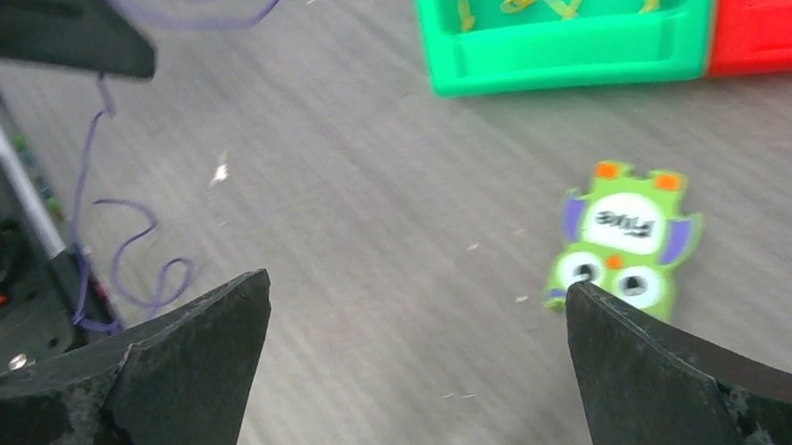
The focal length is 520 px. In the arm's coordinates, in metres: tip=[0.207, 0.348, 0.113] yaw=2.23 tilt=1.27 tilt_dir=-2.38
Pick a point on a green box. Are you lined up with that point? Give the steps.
Green box: at (522, 52)
Spot straight below the gripper: (484, 343)
Error right in the picture ≈ 0.031 m
Error up in the picture ≈ 0.122 m
Picture right, in the arm's axes = (cos(yaw), sin(yaw)) = (cos(2.23), sin(2.23)) = (-0.612, 0.790)
Picture up, in the arm's axes = (-sin(yaw), cos(yaw)) = (-0.790, -0.612)
Move = error right × picture right + error up × picture up = 0.031 × (-0.612, 0.790) + 0.122 × (-0.790, -0.612) = (-0.115, -0.050) m
New position = tip + move = (0.207, 0.348) + (-0.115, -0.050) = (0.092, 0.298) m
Length of the move = √((-0.115)² + (-0.050)²) = 0.125 m
Lined up (within 0.02 m)? 0.125 ≥ 0.02, so no
